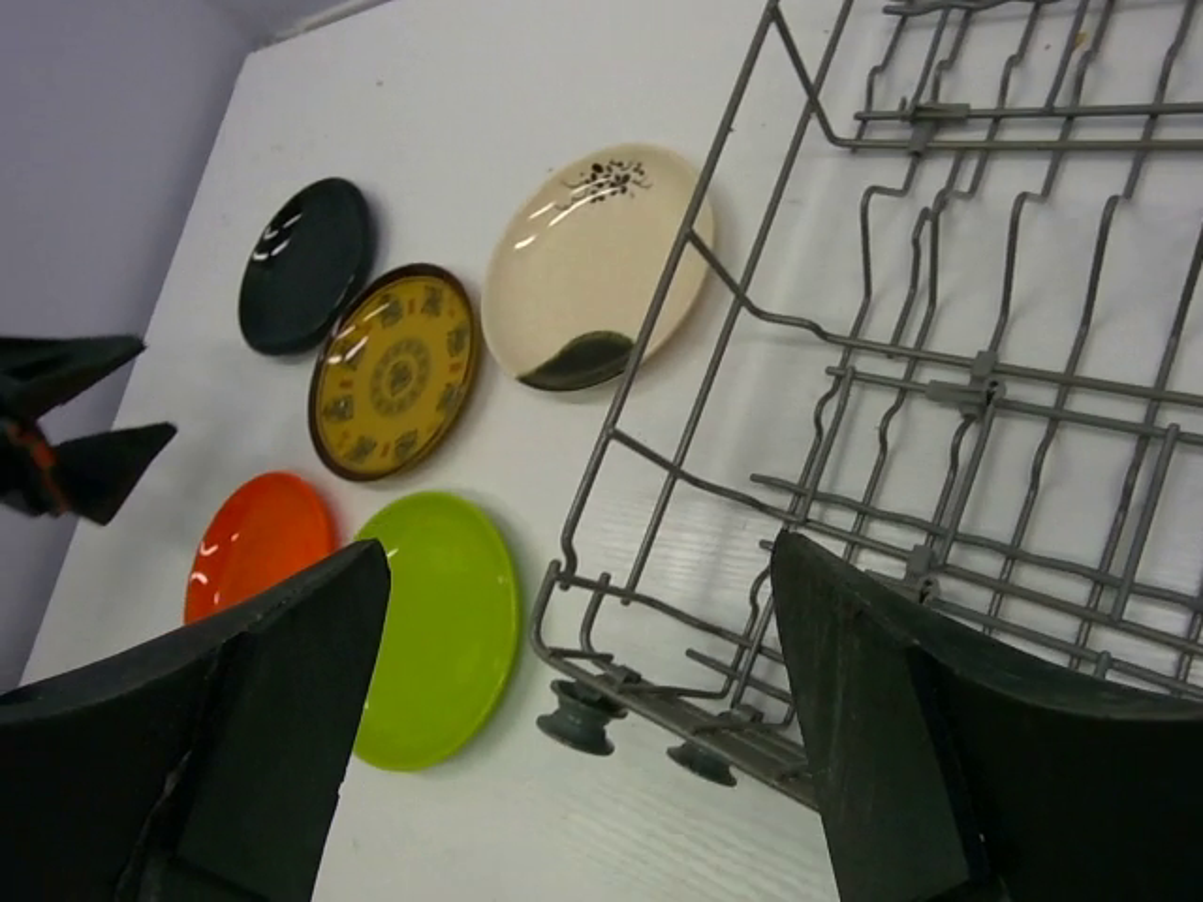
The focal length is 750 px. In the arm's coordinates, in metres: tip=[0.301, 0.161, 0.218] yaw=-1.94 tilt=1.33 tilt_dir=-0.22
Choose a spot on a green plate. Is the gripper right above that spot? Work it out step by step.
Green plate: pixel (448, 647)
Spot straight below the gripper: (843, 661)
Gap right in the picture: about -0.208 m
Gap up in the picture: about 0.024 m
Picture right, in the arm's axes = (cos(yaw), sin(yaw)) = (cos(-1.94), sin(-1.94)) = (-0.361, -0.933)
Picture up, in the arm's axes = (-sin(yaw), cos(yaw)) = (0.933, -0.361)
Move = gap right * picture right + gap up * picture up = -0.208 * (-0.361, -0.933) + 0.024 * (0.933, -0.361) = (0.097, 0.185) m
Goal = tip + move = (0.301, 0.161) + (0.097, 0.185) = (0.398, 0.346) m
Length of the move = sqrt(0.097^2 + 0.185^2) = 0.209 m
Lined up (within 0.02 m)? 0.209 >= 0.02, so no
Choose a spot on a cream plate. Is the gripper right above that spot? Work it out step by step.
Cream plate: pixel (583, 252)
Spot straight below the gripper: (843, 661)
Gap right in the picture: about -0.112 m
Gap up in the picture: about 0.237 m
Picture right, in the arm's axes = (cos(yaw), sin(yaw)) = (cos(-1.94), sin(-1.94)) = (-0.361, -0.933)
Picture up, in the arm's axes = (-sin(yaw), cos(yaw)) = (0.933, -0.361)
Move = gap right * picture right + gap up * picture up = -0.112 * (-0.361, -0.933) + 0.237 * (0.933, -0.361) = (0.262, 0.019) m
Goal = tip + move = (0.301, 0.161) + (0.262, 0.019) = (0.563, 0.180) m
Length of the move = sqrt(0.262^2 + 0.019^2) = 0.263 m
Lined up (within 0.02 m)? 0.263 >= 0.02, so no
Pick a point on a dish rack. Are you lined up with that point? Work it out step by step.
Dish rack: pixel (1093, 609)
Spot straight below the gripper: (843, 661)
Gap right in the picture: about 0.089 m
Gap up in the picture: about 0.009 m
Picture right, in the arm's axes = (cos(yaw), sin(yaw)) = (cos(-1.94), sin(-1.94)) = (-0.361, -0.933)
Picture up, in the arm's axes = (-sin(yaw), cos(yaw)) = (0.933, -0.361)
Move = gap right * picture right + gap up * picture up = 0.089 * (-0.361, -0.933) + 0.009 * (0.933, -0.361) = (-0.024, -0.086) m
Goal = tip + move = (0.301, 0.161) + (-0.024, -0.086) = (0.277, 0.075) m
Length of the move = sqrt((-0.024)^2 + (-0.086)^2) = 0.089 m
Lined up (within 0.02 m)? 0.089 >= 0.02, so no
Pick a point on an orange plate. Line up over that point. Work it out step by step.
Orange plate: pixel (273, 527)
Spot straight below the gripper: (843, 661)
Gap right in the picture: about -0.372 m
Gap up in the picture: about 0.120 m
Picture right, in the arm's axes = (cos(yaw), sin(yaw)) = (cos(-1.94), sin(-1.94)) = (-0.361, -0.933)
Picture up, in the arm's axes = (-sin(yaw), cos(yaw)) = (0.933, -0.361)
Move = gap right * picture right + gap up * picture up = -0.372 * (-0.361, -0.933) + 0.120 * (0.933, -0.361) = (0.246, 0.304) m
Goal = tip + move = (0.301, 0.161) + (0.246, 0.304) = (0.547, 0.465) m
Length of the move = sqrt(0.246^2 + 0.304^2) = 0.391 m
Lined up before moving (within 0.02 m)? 0.391 >= 0.02, so no
